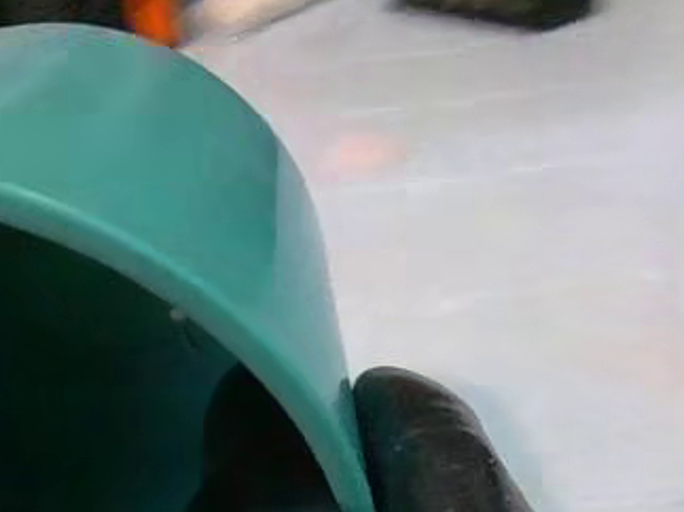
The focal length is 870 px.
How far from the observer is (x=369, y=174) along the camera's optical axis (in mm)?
451

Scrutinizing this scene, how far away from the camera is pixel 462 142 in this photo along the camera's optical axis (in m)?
0.48

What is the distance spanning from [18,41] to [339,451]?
0.06 metres

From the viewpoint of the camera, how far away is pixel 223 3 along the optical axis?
2.372 ft

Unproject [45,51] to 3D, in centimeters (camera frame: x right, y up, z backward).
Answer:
(-3.3, 2.3, -9.5)

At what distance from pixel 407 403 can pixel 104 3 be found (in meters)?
0.60

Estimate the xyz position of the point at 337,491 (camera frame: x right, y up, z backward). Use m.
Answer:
(0.000, -0.018, -0.065)

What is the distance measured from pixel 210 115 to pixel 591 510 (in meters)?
0.18

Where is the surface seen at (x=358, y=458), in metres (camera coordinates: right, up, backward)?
(0.001, -0.017, -0.069)

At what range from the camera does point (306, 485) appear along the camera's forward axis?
2.55 inches

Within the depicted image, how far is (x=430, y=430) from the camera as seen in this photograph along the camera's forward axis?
0.241ft

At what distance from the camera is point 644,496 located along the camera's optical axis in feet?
0.79

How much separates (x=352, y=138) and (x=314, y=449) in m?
0.44

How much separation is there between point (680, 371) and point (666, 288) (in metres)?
0.05

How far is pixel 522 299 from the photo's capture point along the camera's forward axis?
33.7cm

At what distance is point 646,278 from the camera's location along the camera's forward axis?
344 millimetres

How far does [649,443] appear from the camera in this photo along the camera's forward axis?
26.0 cm
